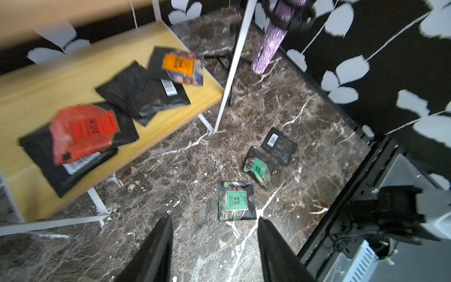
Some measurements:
The lateral shift required before the jaws line up with the black sachet near column 58, row 180 is 7.4 inches left.
The remaining forward travel before the fingers are even with the black sachet near column 58, row 180 is 3.1 inches.
